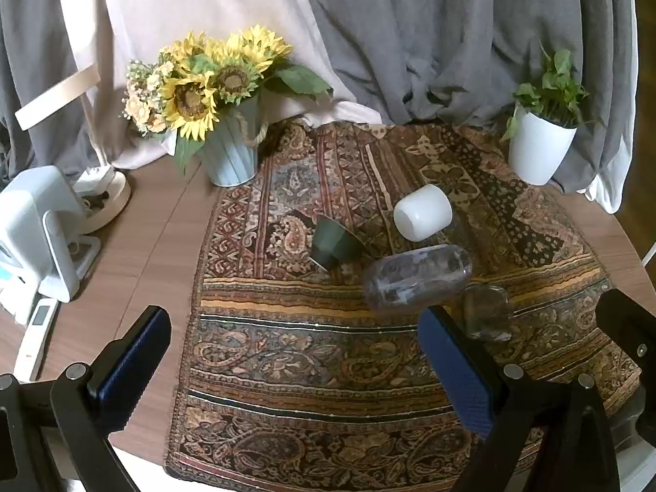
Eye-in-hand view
**Question:** Give your best guess for how wide the dark green cup at x=334, y=246 is.
**Answer:** 5.8 cm

